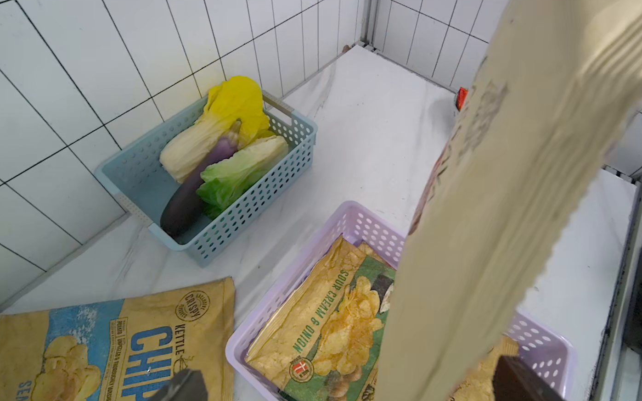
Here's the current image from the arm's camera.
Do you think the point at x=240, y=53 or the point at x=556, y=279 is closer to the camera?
That would be the point at x=556, y=279.

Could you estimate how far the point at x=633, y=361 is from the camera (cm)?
Roughly 42.4 centimetres.

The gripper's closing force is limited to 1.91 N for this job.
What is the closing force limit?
The closing force limit is 1.91 N.

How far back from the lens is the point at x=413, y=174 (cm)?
The point at x=413, y=174 sits about 58.7 centimetres away.

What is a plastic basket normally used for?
It is normally used for holding and carrying things.

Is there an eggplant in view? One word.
Yes

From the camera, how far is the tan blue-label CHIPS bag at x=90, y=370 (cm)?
38.8 centimetres, roughly.

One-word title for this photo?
Groceries

